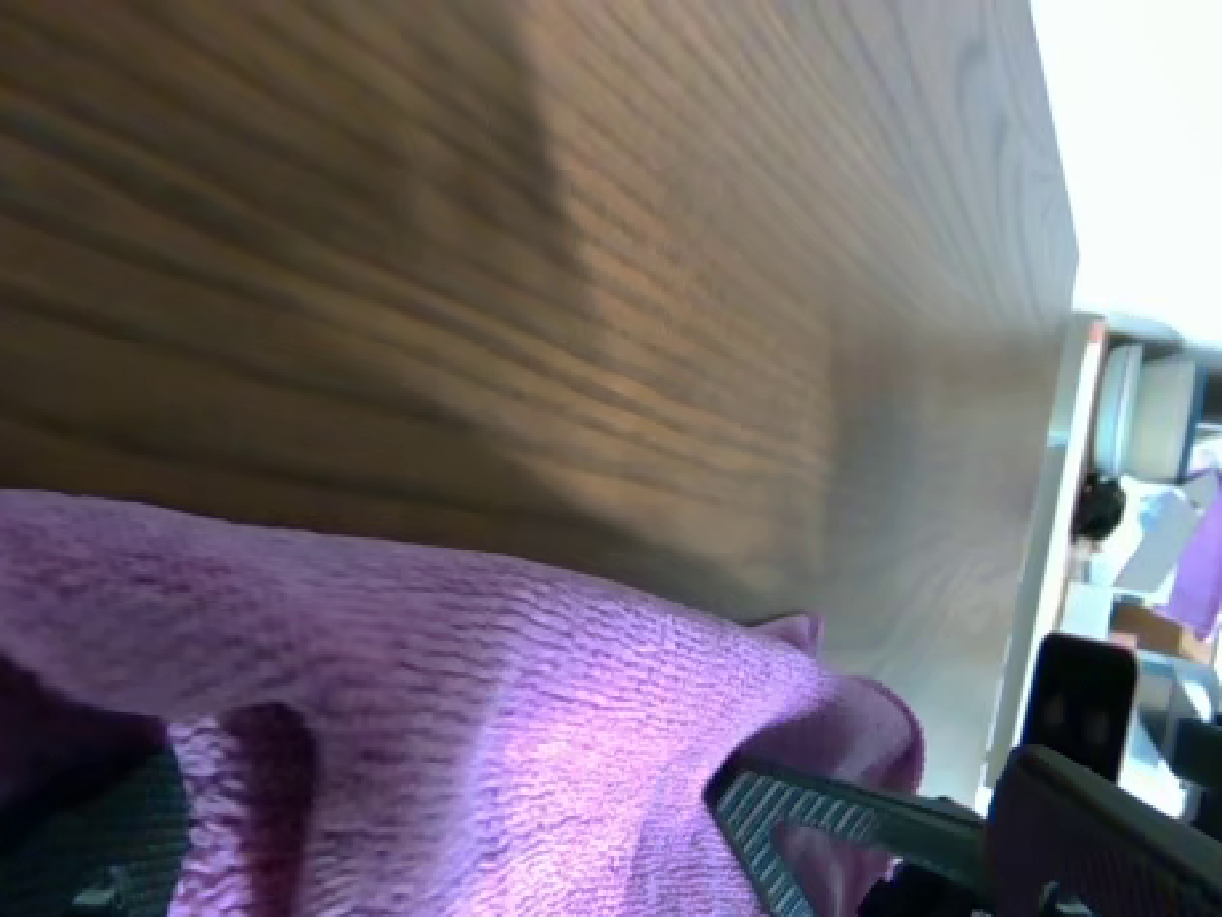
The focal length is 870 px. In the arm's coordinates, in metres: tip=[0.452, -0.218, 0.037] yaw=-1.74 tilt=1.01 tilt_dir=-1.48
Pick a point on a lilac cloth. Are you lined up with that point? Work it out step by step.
Lilac cloth: pixel (522, 703)
Where the gripper would land if lowered vertically: (408, 722)
Error right in the image ~ 0.024 m
Error up in the image ~ -0.007 m (as if seen from straight overhead; perspective puts the point's pixel above the landing spot)
Image right, in the arm's axes = (cos(yaw), sin(yaw)) = (cos(-1.74), sin(-1.74)) = (-0.168, -0.986)
Image up, in the arm's axes = (-sin(yaw), cos(yaw)) = (0.986, -0.168)
Move = error right * image right + error up * image up = 0.024 * (-0.168, -0.986) + (-0.007) * (0.986, -0.168) = (-0.011, -0.022) m
Target = tip + move = (0.452, -0.218) + (-0.011, -0.022) = (0.441, -0.240) m
Distance to move = sqrt((-0.011)**2 + (-0.022)**2) = 0.025 m
Lined up (within 0.02 m)? 0.025 >= 0.02, so no
